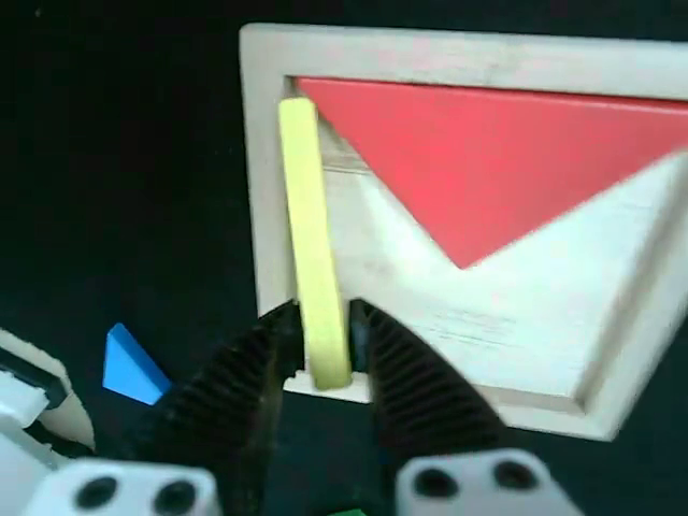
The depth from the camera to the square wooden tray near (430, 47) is 12 centimeters.
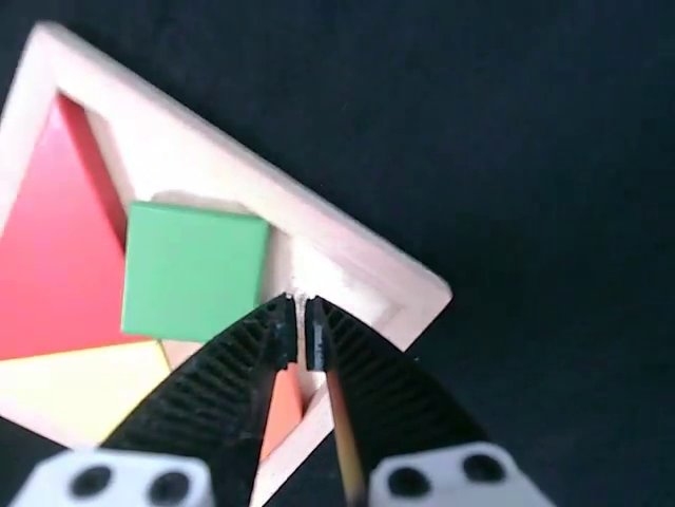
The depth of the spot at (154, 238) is 13 centimeters.
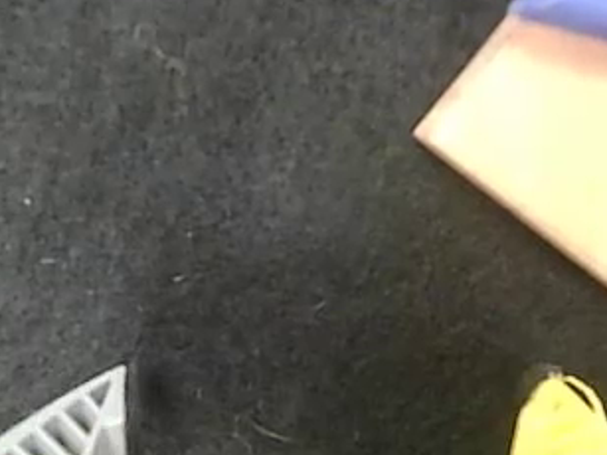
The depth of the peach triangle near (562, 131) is 12 centimeters.
